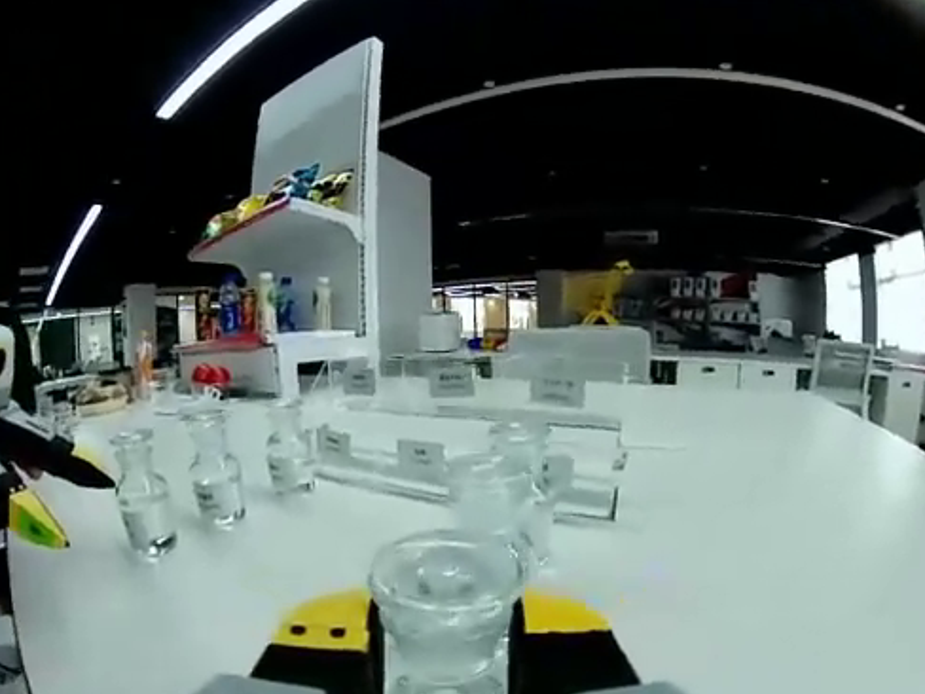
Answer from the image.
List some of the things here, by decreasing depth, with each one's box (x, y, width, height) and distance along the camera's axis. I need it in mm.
1. yellow robot figure: [582, 260, 51, 66]; 2468 mm
2. white cabinet: [677, 358, 64, 33]; 2024 mm
3. white cabinet: [739, 360, 59, 33]; 1821 mm
4. white display shelf: [188, 199, 176, 82]; 1140 mm
5. white chair: [502, 326, 150, 57]; 1121 mm

